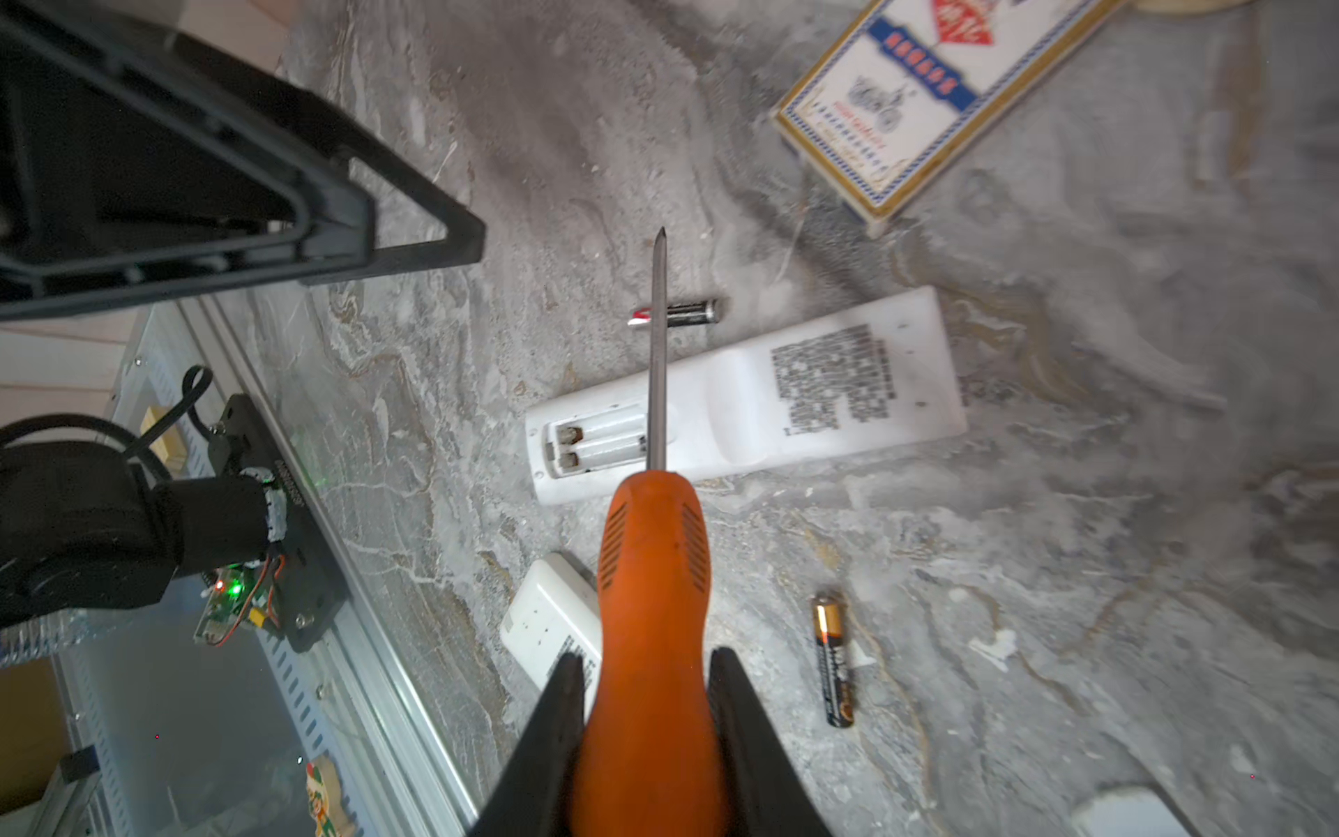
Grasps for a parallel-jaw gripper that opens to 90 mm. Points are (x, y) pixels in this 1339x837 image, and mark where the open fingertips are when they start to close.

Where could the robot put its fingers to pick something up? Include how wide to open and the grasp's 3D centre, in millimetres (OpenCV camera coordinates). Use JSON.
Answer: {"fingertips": [[790, 652], [877, 658]], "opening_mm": 32, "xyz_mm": [76, 89, 182]}

